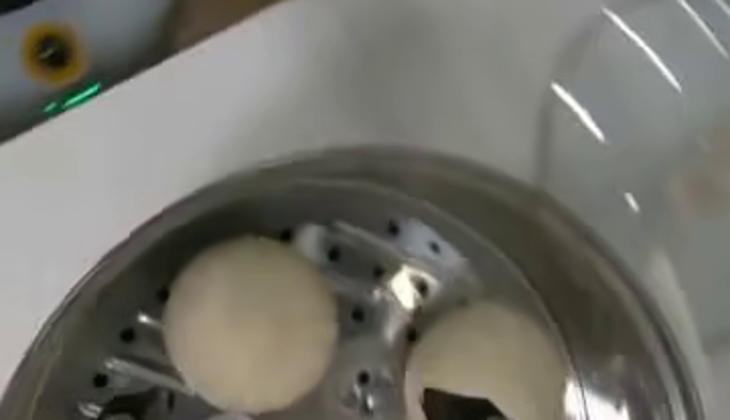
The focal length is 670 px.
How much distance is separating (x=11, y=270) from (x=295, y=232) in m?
0.218

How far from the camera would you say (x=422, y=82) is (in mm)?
521

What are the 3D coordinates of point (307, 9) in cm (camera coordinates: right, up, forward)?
(-4.4, 14.7, 49.5)

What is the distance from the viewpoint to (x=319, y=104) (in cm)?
49.1

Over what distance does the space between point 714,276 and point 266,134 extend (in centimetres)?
39.5

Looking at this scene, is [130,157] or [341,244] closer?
[341,244]

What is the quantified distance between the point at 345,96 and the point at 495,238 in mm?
206

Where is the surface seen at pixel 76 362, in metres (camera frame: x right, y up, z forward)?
(-0.130, -0.068, 0.281)

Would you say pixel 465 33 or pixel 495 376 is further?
pixel 465 33

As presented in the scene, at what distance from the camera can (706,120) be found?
0.607 m

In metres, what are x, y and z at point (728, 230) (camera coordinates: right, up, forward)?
(0.300, -0.018, 0.603)

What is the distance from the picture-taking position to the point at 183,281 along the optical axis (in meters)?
0.280

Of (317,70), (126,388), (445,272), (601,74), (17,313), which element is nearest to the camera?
(126,388)

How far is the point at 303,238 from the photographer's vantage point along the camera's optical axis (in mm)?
317

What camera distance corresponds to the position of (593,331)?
33.4cm

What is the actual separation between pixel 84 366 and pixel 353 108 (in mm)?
286

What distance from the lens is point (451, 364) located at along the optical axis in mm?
306

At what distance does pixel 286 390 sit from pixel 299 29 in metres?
0.297

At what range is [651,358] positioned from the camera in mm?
321

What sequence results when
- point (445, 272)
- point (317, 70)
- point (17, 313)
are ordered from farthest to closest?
point (317, 70) → point (17, 313) → point (445, 272)

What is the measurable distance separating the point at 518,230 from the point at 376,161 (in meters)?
0.078

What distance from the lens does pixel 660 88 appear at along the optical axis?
23.36 inches

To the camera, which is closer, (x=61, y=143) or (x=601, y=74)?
(x=61, y=143)
